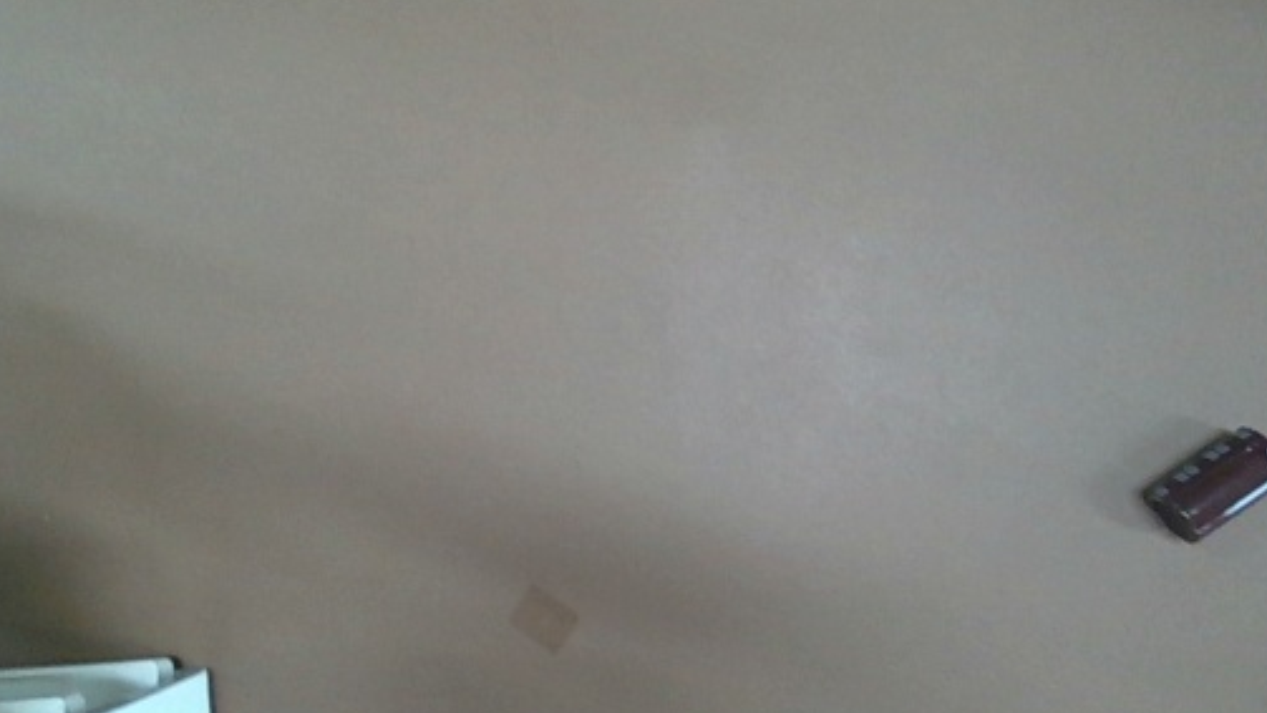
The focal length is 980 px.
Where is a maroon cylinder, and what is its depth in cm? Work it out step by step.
Location: (1227, 474)
Edges: (1196, 451), (1238, 513)
Size in the image = √((1238 - 1196)² + (513 - 451)²) = 75 px
Real size ≈ 3.2 cm
Depth = focal length · real size / size in the image = 980 · 3.2 / 75 = 41.8 cm
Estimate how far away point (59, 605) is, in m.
0.518
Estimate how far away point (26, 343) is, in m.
0.516
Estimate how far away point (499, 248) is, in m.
0.487
